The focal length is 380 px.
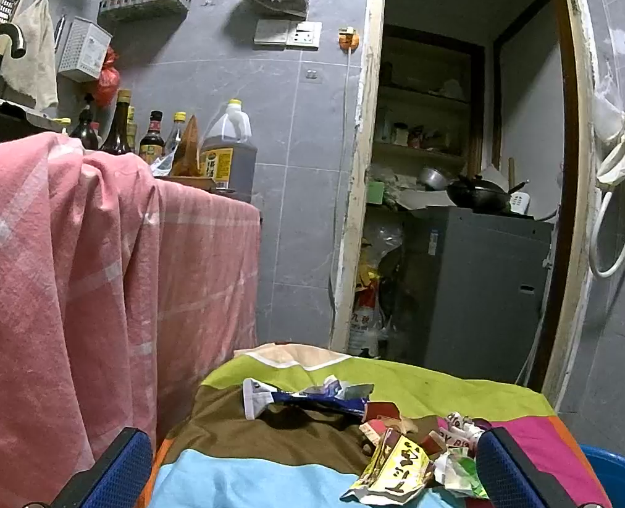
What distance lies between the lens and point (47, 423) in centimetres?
13.3

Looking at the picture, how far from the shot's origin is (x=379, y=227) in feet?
6.874

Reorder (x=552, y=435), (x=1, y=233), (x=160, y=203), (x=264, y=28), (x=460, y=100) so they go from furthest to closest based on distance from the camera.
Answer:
(x=460, y=100) > (x=264, y=28) > (x=552, y=435) > (x=160, y=203) > (x=1, y=233)

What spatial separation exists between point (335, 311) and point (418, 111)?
5.603 feet

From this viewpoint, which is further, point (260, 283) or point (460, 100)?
point (460, 100)

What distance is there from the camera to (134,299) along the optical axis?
280 mm

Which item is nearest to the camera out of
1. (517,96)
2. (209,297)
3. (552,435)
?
(552,435)

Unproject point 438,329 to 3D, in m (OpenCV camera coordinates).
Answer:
(0.461, 0.262, 1.307)

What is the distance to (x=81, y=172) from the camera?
0.195 meters

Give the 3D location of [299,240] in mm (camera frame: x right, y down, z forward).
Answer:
(-33, -33, 940)

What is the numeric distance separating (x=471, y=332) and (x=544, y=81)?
4.094 feet

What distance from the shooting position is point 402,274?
1.749 meters

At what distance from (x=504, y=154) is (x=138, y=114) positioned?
181.1cm

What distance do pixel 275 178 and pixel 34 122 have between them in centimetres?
70.5

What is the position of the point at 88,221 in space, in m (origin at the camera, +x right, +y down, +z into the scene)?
(-0.136, -0.025, 0.203)

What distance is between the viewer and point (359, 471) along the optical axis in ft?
0.942

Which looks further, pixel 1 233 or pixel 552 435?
pixel 552 435

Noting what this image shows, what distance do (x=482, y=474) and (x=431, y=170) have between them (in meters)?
2.262

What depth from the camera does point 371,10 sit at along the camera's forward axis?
899 millimetres

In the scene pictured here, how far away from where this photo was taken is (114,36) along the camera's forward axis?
90.1cm

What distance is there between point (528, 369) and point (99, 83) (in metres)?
1.722

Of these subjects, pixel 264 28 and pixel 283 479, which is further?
pixel 264 28

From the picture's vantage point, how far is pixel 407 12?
6.281 feet
